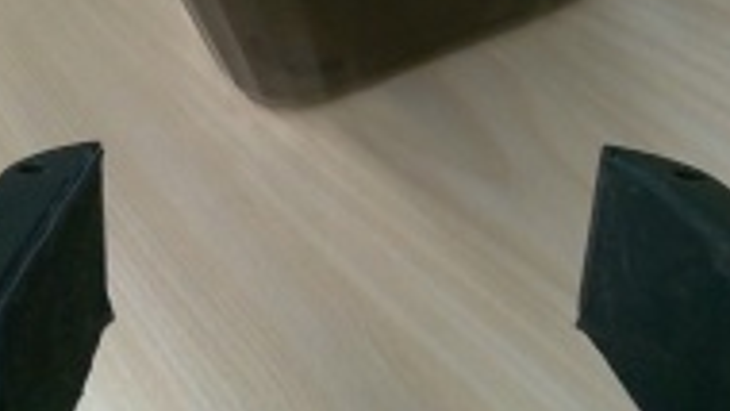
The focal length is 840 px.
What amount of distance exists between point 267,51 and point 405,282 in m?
0.071

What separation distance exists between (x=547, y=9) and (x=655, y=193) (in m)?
0.179

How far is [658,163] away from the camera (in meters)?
0.097

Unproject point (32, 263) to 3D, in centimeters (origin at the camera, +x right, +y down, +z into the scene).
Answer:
(-3.0, 0.5, 7.3)

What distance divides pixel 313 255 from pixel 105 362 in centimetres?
6.1

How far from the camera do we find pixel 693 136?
9.13 inches

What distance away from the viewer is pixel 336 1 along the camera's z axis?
214mm

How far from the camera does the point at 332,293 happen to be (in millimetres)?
219

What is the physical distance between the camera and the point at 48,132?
0.260 m

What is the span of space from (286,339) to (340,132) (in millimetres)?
65

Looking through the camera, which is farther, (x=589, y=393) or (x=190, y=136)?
(x=190, y=136)

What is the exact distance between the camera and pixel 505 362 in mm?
205

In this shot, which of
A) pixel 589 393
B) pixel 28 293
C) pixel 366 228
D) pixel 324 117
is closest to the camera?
pixel 28 293

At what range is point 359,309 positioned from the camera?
0.216 meters

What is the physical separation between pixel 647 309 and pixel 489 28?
6.85 inches

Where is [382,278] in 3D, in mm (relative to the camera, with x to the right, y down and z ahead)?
(4, 18, 220)

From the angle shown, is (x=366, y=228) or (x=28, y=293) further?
(x=366, y=228)

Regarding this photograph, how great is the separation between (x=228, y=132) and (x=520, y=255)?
0.093 metres

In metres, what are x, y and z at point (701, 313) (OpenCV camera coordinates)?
(0.031, 0.010, 0.083)

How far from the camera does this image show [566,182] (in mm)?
229

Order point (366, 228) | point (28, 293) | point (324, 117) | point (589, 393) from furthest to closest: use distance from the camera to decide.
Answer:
point (324, 117) → point (366, 228) → point (589, 393) → point (28, 293)

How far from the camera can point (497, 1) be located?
0.244 m

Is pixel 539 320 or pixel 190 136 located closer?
pixel 539 320
